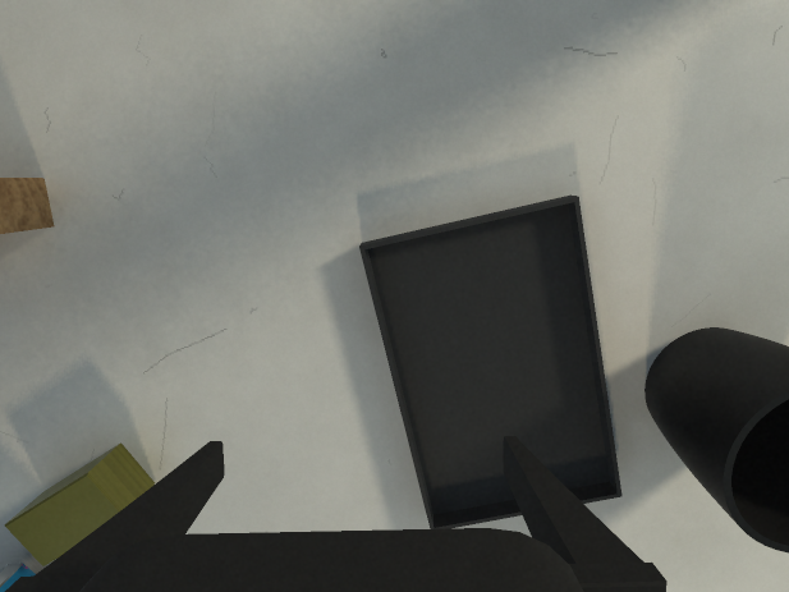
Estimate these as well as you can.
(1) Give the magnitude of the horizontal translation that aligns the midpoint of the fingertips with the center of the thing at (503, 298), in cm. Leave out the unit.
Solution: 6
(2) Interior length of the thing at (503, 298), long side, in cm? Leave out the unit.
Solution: 15
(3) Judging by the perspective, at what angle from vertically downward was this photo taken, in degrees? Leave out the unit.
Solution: 13
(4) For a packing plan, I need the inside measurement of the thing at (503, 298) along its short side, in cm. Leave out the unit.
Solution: 9
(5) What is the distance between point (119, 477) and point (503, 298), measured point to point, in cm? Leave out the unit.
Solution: 21
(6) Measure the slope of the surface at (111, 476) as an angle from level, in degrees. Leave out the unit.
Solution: 90
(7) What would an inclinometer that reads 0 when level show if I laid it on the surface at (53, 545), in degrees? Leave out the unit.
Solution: 0
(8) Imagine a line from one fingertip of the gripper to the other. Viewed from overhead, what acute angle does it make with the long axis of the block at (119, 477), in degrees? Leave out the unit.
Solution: 32
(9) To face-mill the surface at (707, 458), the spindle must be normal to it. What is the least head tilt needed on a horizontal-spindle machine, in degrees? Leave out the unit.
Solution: 1
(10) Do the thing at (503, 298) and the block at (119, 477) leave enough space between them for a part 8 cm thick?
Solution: Yes
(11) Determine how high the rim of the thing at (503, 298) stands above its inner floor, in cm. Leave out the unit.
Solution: 1
